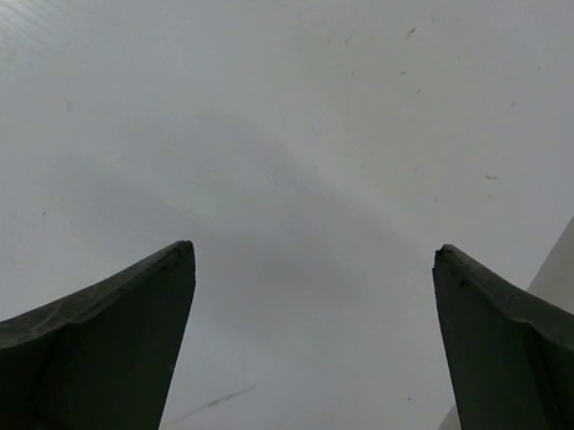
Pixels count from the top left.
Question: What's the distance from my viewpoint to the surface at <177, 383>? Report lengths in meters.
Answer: 0.355 meters

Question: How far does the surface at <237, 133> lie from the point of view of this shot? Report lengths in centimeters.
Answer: 31.8 centimeters

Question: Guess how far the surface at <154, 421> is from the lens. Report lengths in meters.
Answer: 0.125 meters

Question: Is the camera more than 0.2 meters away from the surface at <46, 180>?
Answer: Yes

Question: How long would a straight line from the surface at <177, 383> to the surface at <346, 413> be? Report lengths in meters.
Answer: 0.152 meters

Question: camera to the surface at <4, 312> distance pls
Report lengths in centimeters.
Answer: 30.0 centimeters

